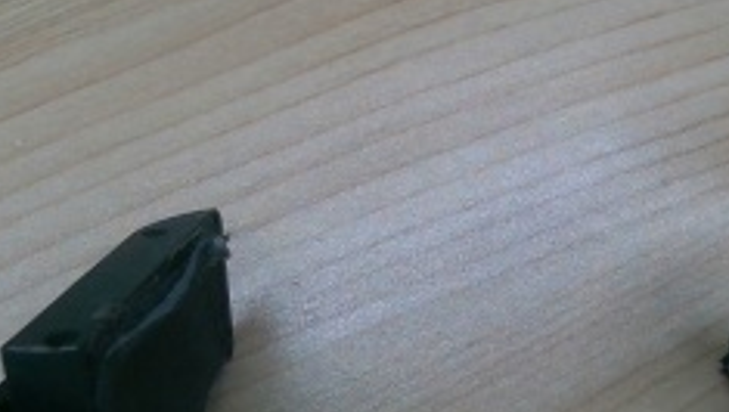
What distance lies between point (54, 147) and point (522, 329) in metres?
0.09

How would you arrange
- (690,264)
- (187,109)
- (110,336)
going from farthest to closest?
(187,109) → (690,264) → (110,336)

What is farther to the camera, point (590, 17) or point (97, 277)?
point (590, 17)

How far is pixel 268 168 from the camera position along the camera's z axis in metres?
0.12

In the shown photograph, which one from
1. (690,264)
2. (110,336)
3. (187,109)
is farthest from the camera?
(187,109)

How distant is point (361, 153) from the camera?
0.390 ft

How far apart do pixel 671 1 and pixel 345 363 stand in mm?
99

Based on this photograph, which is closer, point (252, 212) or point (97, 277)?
point (97, 277)

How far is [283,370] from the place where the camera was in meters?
0.10

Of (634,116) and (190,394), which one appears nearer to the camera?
(190,394)

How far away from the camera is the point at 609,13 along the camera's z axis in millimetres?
133

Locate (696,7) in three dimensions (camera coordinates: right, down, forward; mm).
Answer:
(68, -41, 132)

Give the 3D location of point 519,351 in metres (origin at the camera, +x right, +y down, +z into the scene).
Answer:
(0.024, 0.022, 0.100)

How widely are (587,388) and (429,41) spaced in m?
0.07

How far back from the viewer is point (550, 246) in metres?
0.11

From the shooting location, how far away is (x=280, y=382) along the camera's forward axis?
0.10m

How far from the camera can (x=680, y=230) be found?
108mm

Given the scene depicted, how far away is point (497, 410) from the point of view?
0.10 meters

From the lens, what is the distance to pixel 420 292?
0.346 feet

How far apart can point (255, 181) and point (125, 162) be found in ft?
0.08

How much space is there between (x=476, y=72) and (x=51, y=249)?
80mm

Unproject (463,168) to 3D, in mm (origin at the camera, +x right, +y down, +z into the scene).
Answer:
(18, -6, 116)

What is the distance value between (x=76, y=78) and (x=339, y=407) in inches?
3.15
